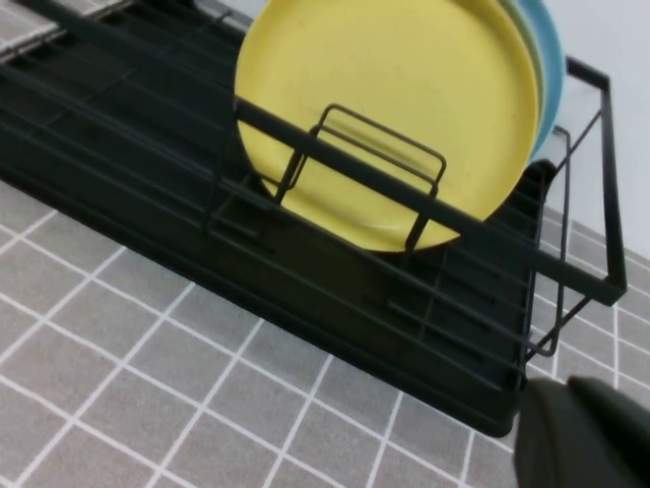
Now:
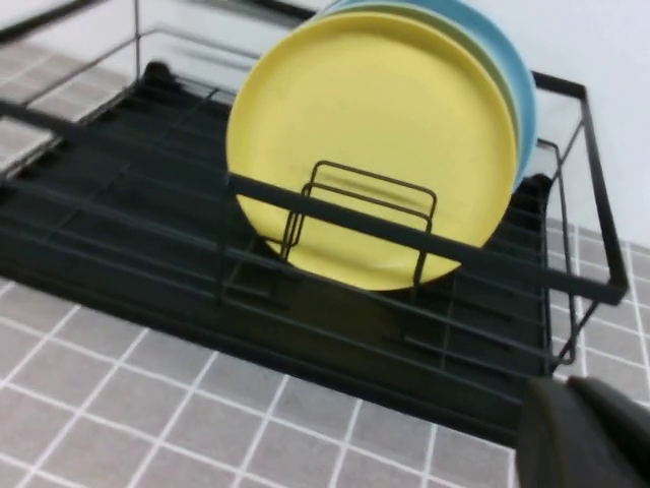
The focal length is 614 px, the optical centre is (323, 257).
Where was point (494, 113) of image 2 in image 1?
[522, 86]
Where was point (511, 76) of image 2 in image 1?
[546, 51]
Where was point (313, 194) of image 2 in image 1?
[320, 137]
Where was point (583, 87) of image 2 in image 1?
[608, 78]
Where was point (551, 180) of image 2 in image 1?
[557, 168]
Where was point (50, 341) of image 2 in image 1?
[21, 242]
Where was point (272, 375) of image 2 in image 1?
[247, 317]
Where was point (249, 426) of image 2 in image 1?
[216, 363]
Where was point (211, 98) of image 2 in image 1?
[223, 19]
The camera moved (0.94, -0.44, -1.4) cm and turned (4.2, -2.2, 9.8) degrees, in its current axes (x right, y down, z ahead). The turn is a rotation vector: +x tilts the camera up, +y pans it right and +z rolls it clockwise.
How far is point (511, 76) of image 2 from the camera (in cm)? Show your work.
Same point in image 1: (546, 51)
Lens distortion: small
With the camera's turn undone = (546, 51) rotated by (-4.2, 2.2, -9.8) degrees = (533, 61)
Parallax in x = 533 - 511 = 22 px
Pixels from centre = 533 - 323 = 210 px
Depth = (focal length * move right - pixels from centre * move ahead) / parallax = (614 * 0.94 - 210 * (-1.4)) / 22 = (577.16 - (-294)) / 22 = 871.16 / 22 = 39.6 cm
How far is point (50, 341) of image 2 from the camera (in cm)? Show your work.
Same point in image 1: (21, 242)
Lens distortion: small
With the camera's turn undone = (21, 242) rotated by (-4.2, 2.2, -9.8) degrees = (54, 336)
Parallax in y = 336 - 341 = -5 px, too small to triangulate
Estimated depth ≈ 37.5 cm
